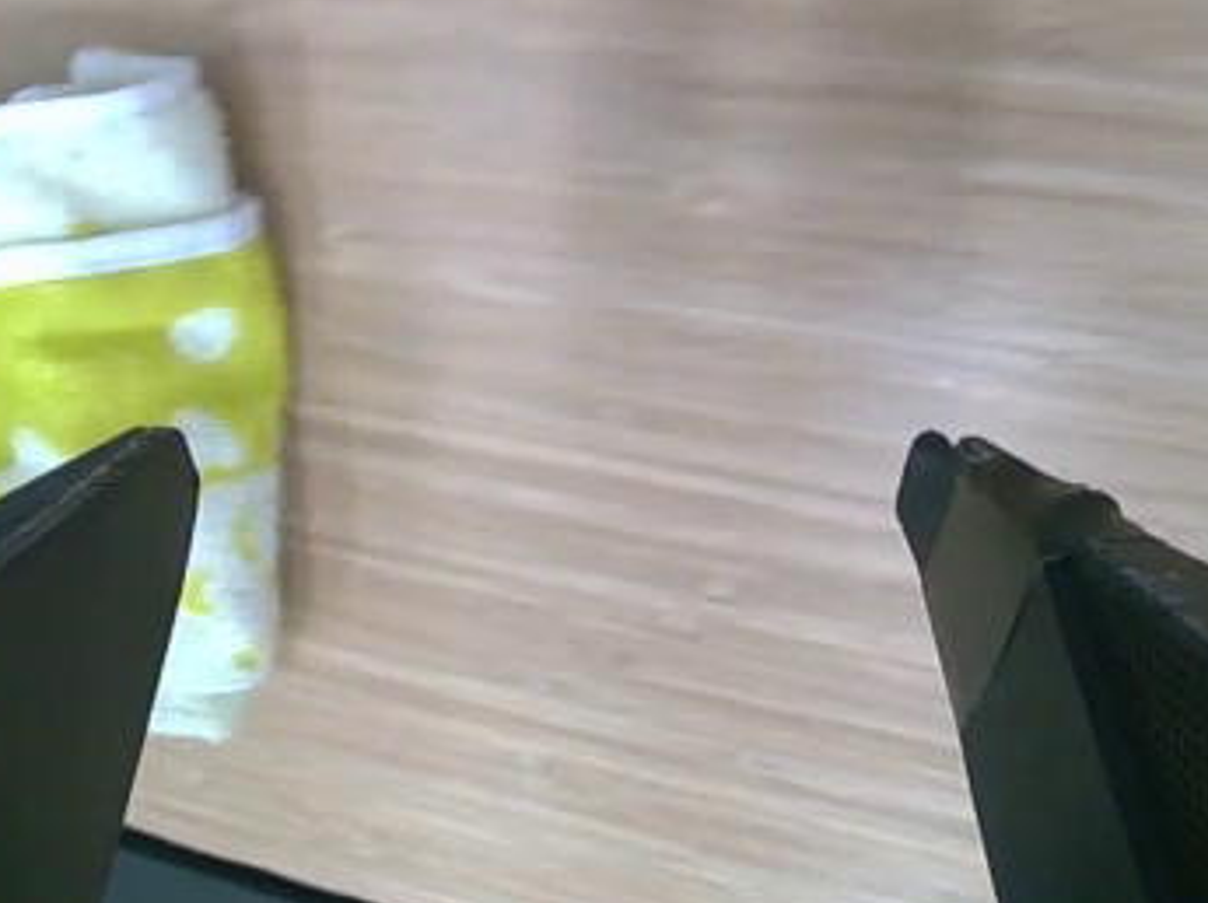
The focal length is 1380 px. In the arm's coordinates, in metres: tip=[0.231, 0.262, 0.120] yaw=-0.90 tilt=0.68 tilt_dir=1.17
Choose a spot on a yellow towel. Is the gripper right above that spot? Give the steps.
Yellow towel: pixel (64, 288)
Going straight down, the gripper lands at: (786, 240)
Gap right in the image ≈ -0.126 m
Gap up in the image ≈ -0.011 m
Image right, in the arm's axes = (cos(yaw), sin(yaw)) = (cos(-0.90), sin(-0.90)) = (0.622, -0.783)
Image up, in the arm's axes = (-sin(yaw), cos(yaw)) = (0.783, 0.622)
Move = gap right * image right + gap up * image up = -0.126 * (0.622, -0.783) + (-0.011) * (0.783, 0.622) = (-0.087, 0.092) m
Target = tip + move = (0.231, 0.262) + (-0.087, 0.092) = (0.144, 0.354) m
Distance to move = sqrt((-0.087)^2 + 0.092^2) = 0.127 m
Lined up (within 0.02 m)? 0.127 >= 0.02, so no
